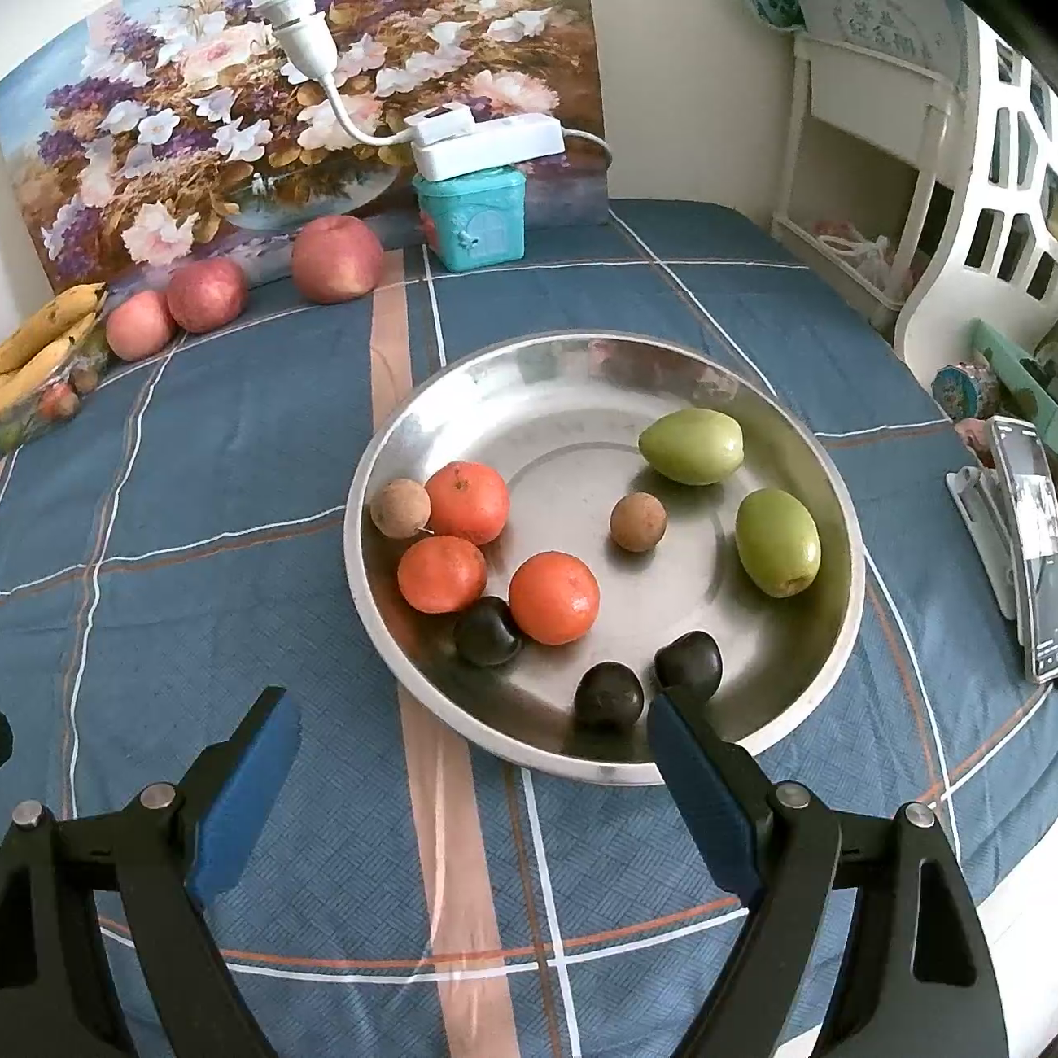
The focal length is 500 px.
**Claim one: the small brown fruit @ (637, 523) is bigger than the teal box @ (470, 215). Claim two: the teal box @ (470, 215) is bigger than the small brown fruit @ (637, 523). Which claim is false, claim one or claim two?
[A] claim one [B] claim two**
A

**When packing a bag, which of the orange fruit @ (552, 589) or the teal box @ (470, 215) is the bulkier item to fit in?
[A] the orange fruit [B] the teal box**
B

